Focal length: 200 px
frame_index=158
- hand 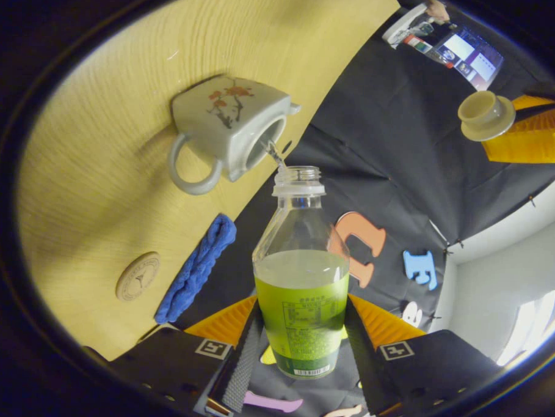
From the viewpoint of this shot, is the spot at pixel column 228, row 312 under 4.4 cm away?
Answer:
No.
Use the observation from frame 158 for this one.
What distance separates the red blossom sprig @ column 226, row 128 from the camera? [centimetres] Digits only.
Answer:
7.4
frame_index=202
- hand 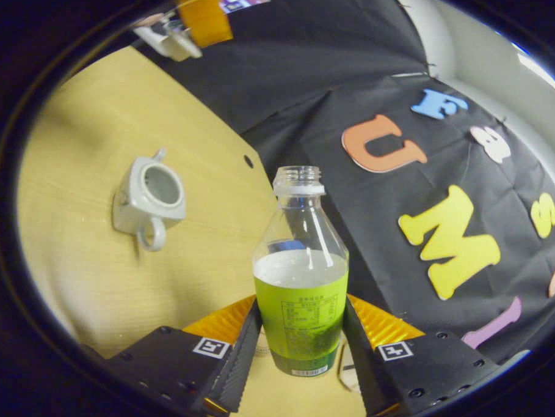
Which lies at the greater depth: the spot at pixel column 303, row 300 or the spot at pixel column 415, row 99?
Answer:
spot at pixel column 415, row 99
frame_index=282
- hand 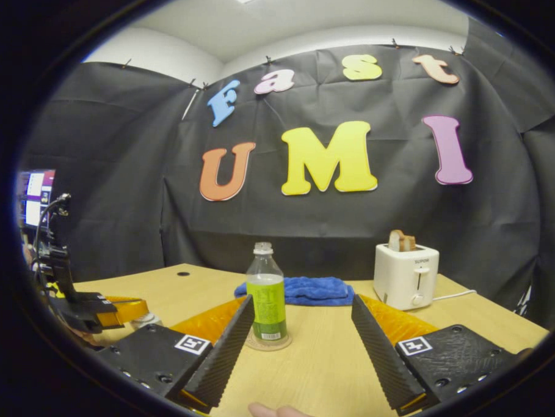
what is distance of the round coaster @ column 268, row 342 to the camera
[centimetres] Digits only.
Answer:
25.4
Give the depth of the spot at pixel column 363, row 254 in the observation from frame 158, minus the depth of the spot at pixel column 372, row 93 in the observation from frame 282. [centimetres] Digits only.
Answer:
18.5
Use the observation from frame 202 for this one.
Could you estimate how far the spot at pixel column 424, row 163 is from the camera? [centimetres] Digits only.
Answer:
58.3
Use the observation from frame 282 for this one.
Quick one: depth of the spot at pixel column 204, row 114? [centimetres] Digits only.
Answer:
117.5
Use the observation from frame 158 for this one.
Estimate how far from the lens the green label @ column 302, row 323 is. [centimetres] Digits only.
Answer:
8.9
